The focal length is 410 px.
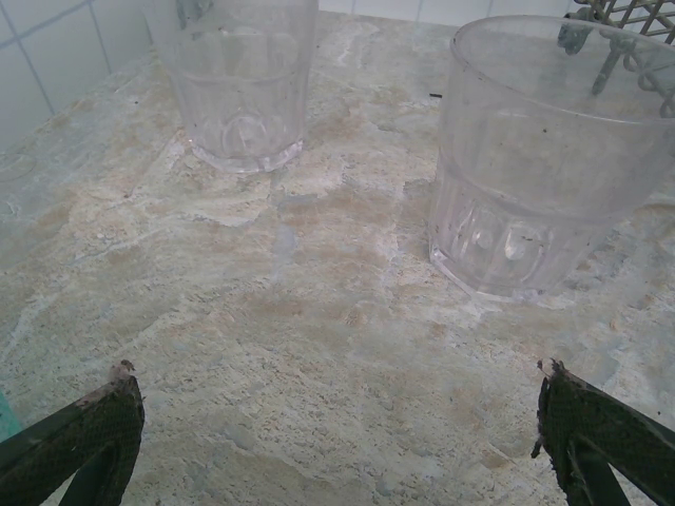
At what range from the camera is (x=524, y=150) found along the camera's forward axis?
0.124 m

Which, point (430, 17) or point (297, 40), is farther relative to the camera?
point (430, 17)

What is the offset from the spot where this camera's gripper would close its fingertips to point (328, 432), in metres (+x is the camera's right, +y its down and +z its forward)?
(-0.004, 0.025, 0.039)

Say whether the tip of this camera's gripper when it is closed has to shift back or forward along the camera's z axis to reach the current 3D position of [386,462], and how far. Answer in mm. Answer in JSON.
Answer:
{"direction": "forward", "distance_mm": 33}

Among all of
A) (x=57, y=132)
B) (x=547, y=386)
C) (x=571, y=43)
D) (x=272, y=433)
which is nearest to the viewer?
(x=547, y=386)

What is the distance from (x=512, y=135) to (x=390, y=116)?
0.172 metres

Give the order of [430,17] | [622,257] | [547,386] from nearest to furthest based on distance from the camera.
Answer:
[547,386], [622,257], [430,17]

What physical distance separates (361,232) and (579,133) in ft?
0.350

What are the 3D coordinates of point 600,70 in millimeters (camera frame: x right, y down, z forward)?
(105, -73, 162)

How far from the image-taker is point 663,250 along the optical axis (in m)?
0.202

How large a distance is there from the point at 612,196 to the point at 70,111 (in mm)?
309

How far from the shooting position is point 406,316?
16.8cm

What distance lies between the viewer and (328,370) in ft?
0.493

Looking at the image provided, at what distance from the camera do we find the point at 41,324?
0.518 ft

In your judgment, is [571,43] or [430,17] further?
[430,17]

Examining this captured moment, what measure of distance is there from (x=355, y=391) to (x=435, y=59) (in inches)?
12.38

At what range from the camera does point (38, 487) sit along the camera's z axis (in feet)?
0.210

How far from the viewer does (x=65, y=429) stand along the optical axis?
0.228ft

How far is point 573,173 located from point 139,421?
136 millimetres

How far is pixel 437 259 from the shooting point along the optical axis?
0.190 metres

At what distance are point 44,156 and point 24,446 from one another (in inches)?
8.89

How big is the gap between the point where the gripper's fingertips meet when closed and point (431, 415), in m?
0.058

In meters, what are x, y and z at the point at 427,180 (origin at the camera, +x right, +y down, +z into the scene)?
(0.052, -0.042, 0.234)

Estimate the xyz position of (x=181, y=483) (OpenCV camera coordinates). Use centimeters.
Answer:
(-4.6, 6.8, 12.2)

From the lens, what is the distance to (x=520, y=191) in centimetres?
13.6

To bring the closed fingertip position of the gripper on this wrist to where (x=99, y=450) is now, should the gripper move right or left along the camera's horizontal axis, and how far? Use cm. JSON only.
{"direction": "left", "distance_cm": 4.7}

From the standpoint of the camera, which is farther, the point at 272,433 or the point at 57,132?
the point at 57,132
